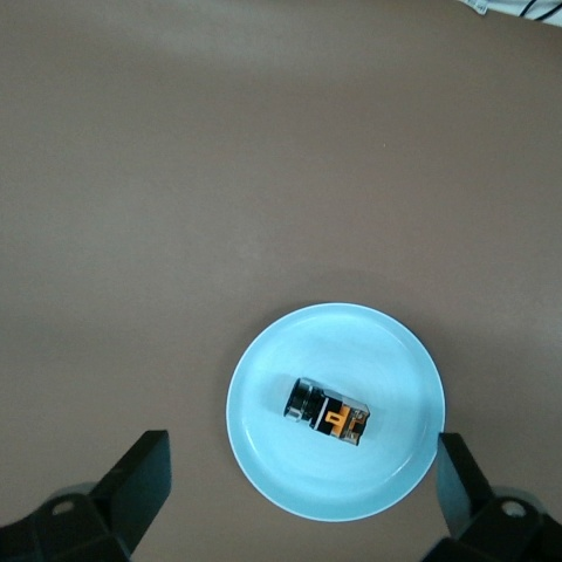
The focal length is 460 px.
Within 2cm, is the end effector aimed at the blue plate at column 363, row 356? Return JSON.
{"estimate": false}
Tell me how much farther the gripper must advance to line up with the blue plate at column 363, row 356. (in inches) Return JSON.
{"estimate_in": 9.4}
